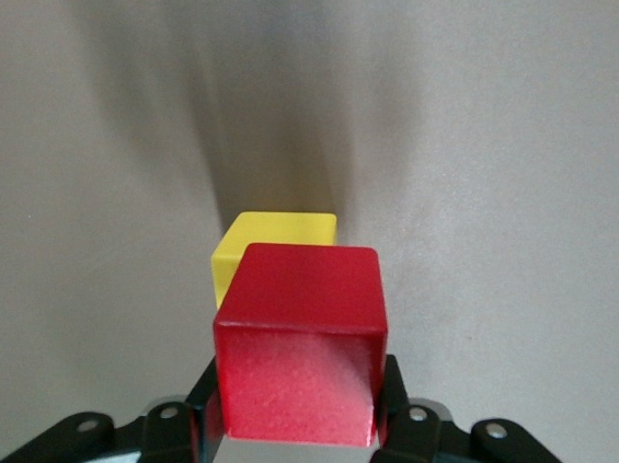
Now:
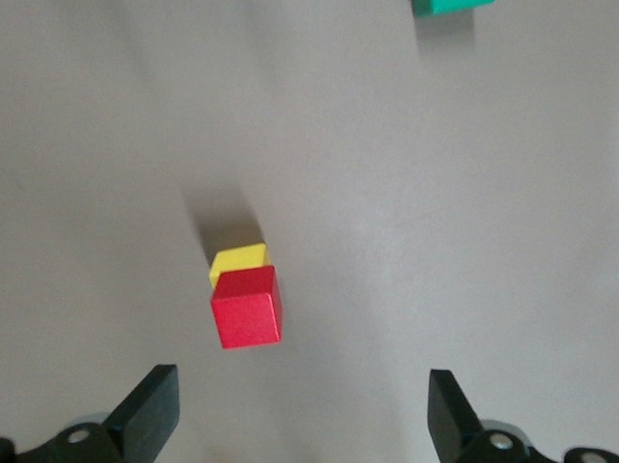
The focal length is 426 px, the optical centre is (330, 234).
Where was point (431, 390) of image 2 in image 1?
on the gripper
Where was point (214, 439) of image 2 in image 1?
out of view
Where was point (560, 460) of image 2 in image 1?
on the gripper
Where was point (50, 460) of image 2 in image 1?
on the gripper
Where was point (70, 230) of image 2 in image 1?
out of view
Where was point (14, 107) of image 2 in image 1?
out of view
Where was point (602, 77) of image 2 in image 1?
out of view
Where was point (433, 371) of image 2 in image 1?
on the gripper
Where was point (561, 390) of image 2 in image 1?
out of view
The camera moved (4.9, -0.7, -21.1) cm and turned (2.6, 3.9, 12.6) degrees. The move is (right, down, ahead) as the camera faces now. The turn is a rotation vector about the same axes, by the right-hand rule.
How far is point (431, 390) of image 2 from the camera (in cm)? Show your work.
Match in image 1: it moves with the camera, so can't triangulate
Depth by eye: about 14.5 cm
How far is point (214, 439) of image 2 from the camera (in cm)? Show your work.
Match in image 1: out of view, so can't triangulate
Depth by eye: about 51.7 cm
